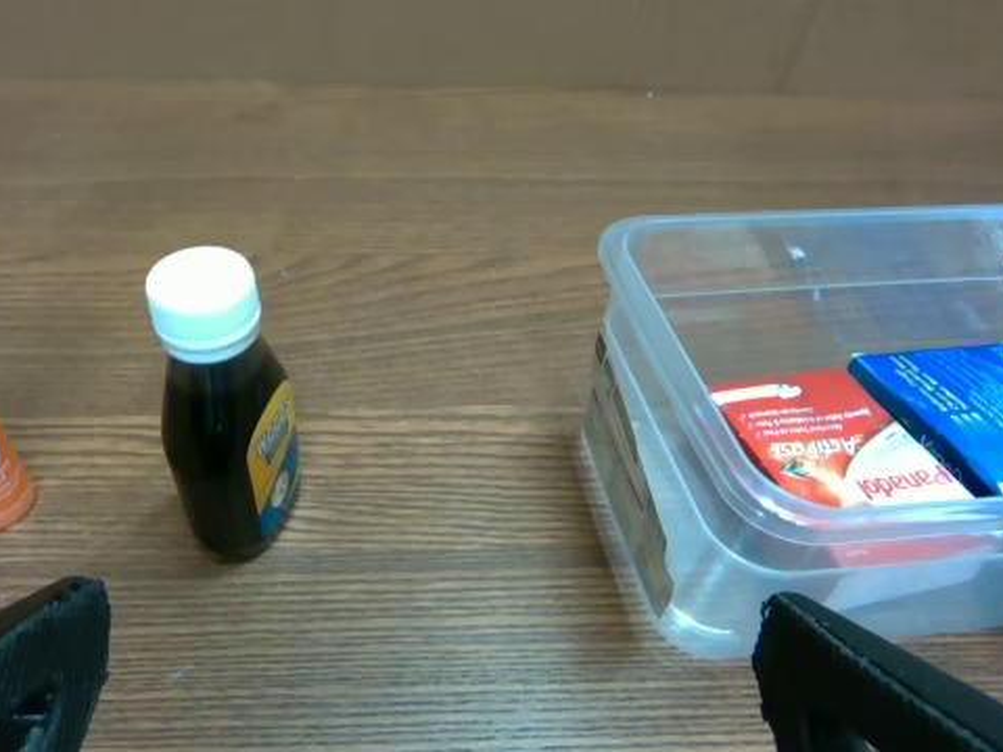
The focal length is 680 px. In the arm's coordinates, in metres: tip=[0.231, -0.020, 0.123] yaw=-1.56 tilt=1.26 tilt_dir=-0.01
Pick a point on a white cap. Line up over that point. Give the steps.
White cap: pixel (199, 280)
Going straight down, the gripper lands: below the image
Error right in the image ≈ -0.061 m
Error up in the image ≈ 0.106 m
Image right, in the arm's axes = (cos(yaw), sin(yaw)) = (cos(-1.56), sin(-1.56)) = (0.011, -1.000)
Image up, in the arm's axes = (-sin(yaw), cos(yaw)) = (1.000, 0.011)
Move = error right * image right + error up * image up = -0.061 * (0.011, -1.000) + 0.106 * (1.000, 0.011) = (0.105, 0.062) m
New position = tip + move = (0.231, -0.020) + (0.105, 0.062) = (0.336, 0.042) m
Length of the move = sqrt(0.105^2 + 0.062^2) = 0.122 m
Lined up already (within 0.02 m)? 0.122 >= 0.02, so no
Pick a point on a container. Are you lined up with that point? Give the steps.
Container: pixel (755, 295)
Going straight down, the gripper lands: below the image
Error right in the image ≈ 0.138 m
Error up in the image ≈ 0.178 m
Image right, in the arm's axes = (cos(yaw), sin(yaw)) = (cos(-1.56), sin(-1.56)) = (0.011, -1.000)
Image up, in the arm's axes = (-sin(yaw), cos(yaw)) = (1.000, 0.011)
Move = error right * image right + error up * image up = 0.138 * (0.011, -1.000) + 0.178 * (1.000, 0.011) = (0.180, -0.136) m
New position = tip + move = (0.231, -0.020) + (0.180, -0.136) = (0.411, -0.156) m
Length of the move = sqrt(0.180^2 + (-0.136)^2) = 0.226 m
Lined up (within 0.02 m)? 0.226 >= 0.02, so no
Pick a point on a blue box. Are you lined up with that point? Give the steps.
Blue box: pixel (997, 418)
Going straight down, the gripper lands: below the image
Error right in the image ≈ 0.232 m
Error up in the image ≈ 0.136 m
Image right, in the arm's axes = (cos(yaw), sin(yaw)) = (cos(-1.56), sin(-1.56)) = (0.011, -1.000)
Image up, in the arm's axes = (-sin(yaw), cos(yaw)) = (1.000, 0.011)
Move = error right * image right + error up * image up = 0.232 * (0.011, -1.000) + 0.136 * (1.000, 0.011) = (0.139, -0.231) m
New position = tip + move = (0.231, -0.020) + (0.139, -0.231) = (0.370, -0.251) m
Length of the move = sqrt(0.139^2 + (-0.231)^2) = 0.270 m
Lined up (within 0.02 m)? 0.270 >= 0.02, so no
